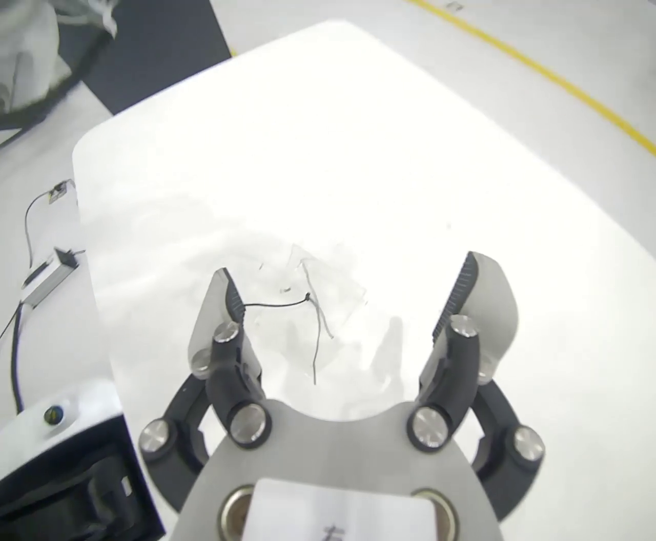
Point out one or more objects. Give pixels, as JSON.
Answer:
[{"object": "zip tie", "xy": [319, 327]}]

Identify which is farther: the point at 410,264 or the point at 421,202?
the point at 421,202

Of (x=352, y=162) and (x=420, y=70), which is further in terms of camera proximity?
(x=420, y=70)

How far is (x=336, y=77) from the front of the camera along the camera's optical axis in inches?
16.20

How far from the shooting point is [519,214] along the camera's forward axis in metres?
0.284

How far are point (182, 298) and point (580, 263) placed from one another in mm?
451

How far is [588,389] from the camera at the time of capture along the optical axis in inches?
8.23

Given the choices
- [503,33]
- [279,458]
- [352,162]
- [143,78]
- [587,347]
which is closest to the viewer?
[279,458]

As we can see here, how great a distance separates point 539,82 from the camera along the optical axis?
1.411 meters

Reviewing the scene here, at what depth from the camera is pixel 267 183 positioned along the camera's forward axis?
1.092 feet

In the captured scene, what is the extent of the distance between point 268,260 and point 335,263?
0.079m

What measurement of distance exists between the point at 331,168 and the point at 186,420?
31.4cm

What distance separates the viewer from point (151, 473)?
6.2 centimetres

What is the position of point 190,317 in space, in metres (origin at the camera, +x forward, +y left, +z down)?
(0.268, 0.155, 0.070)

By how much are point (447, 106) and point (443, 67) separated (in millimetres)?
1630

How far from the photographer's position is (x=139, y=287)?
0.286 m

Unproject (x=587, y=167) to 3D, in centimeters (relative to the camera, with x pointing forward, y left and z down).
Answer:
(114.6, -130.1, -44.0)

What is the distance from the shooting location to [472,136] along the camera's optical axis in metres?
0.334
